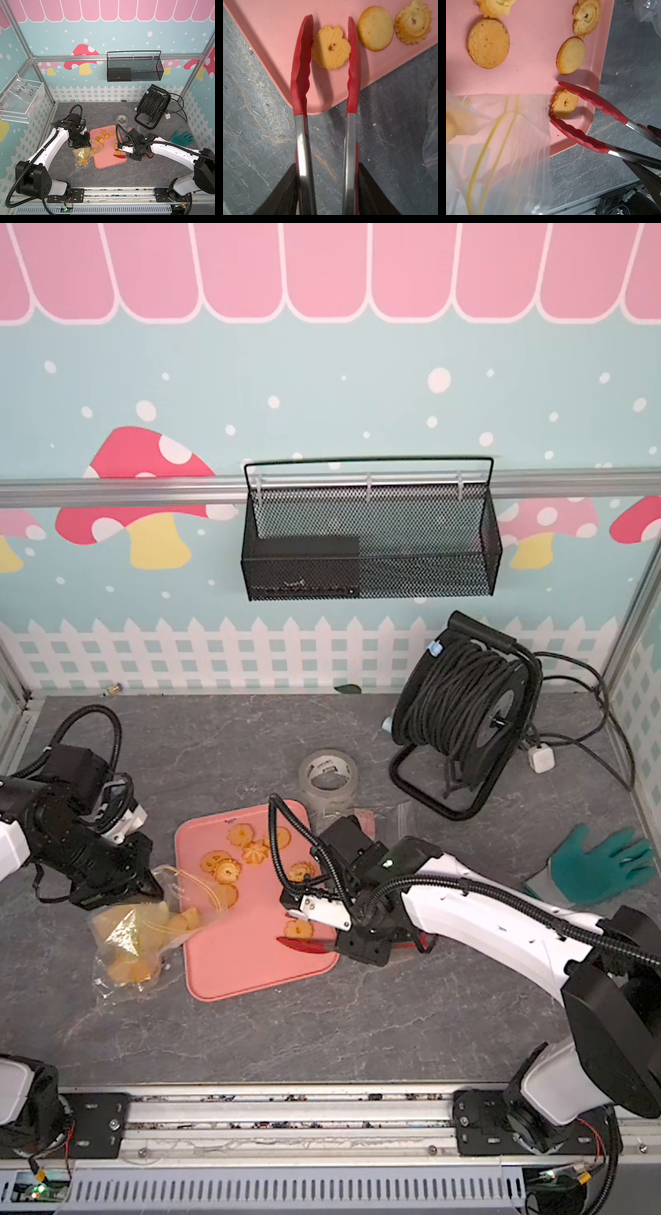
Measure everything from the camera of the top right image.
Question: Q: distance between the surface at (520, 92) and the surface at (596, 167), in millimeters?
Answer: 253 mm.

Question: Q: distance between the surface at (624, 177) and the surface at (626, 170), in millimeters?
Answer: 17 mm.

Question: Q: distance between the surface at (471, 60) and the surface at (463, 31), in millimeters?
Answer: 25 mm.

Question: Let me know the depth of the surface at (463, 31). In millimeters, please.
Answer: 173 mm.

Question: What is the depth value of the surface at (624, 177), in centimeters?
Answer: 52.9 cm.

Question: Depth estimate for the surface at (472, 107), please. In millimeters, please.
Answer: 203 mm.

